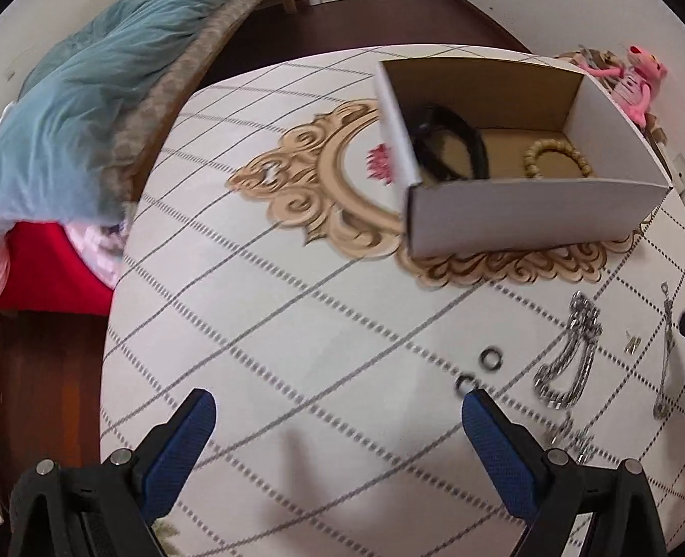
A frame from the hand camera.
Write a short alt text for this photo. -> A gripper reaches over a patterned table with jewellery scattered beside an open box.
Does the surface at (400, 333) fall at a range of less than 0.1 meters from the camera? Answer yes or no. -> no
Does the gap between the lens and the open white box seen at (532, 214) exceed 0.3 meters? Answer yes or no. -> no
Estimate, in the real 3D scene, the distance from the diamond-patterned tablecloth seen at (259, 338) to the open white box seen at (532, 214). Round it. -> about 0.17 meters
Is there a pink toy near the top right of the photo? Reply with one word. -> Yes
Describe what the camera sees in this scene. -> A table with a white, line-patterned cover holds an open box with a dark band and a beaded bracelet inside. Silver-coloured chains and two small dark rings lie on the table near the right-hand gripper finger. A pink toy sits behind the box, and a bed or couch with light blue fabric is at the upper left.
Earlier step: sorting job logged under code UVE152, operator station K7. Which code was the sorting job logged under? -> UVE152
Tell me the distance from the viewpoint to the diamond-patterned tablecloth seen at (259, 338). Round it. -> about 0.18 meters
